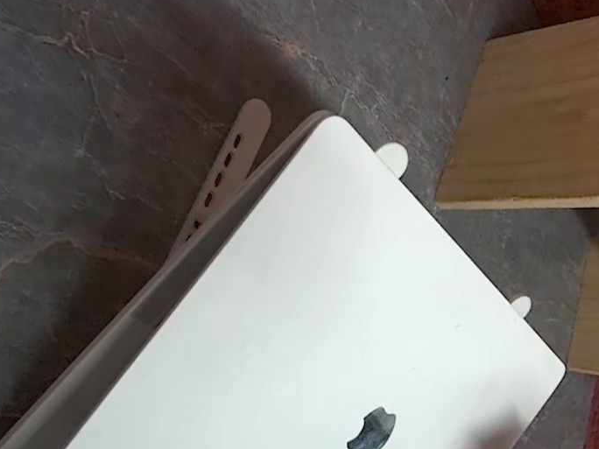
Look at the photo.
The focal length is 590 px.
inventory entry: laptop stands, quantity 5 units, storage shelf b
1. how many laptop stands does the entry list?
the entry lists 5 units.
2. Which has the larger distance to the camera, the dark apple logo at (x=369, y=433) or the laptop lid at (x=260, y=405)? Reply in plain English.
When the dark apple logo at (x=369, y=433) and the laptop lid at (x=260, y=405) are compared by camera distance, the farther is the dark apple logo.
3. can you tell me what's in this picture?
a silver laptop sits at an angle on what looks like a white stand with slots, over a grey marbled surface with some wooden pieces off to the right.
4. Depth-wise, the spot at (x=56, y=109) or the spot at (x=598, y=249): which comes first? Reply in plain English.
In this photo, of the spot at (x=56, y=109) and the spot at (x=598, y=249), the one closer to the camera is the spot at (x=56, y=109).
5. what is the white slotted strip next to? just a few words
next to the laptop
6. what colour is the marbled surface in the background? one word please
grey
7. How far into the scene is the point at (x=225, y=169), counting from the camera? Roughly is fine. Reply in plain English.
The camera sees the point at (x=225, y=169) at a depth of 38 cm.
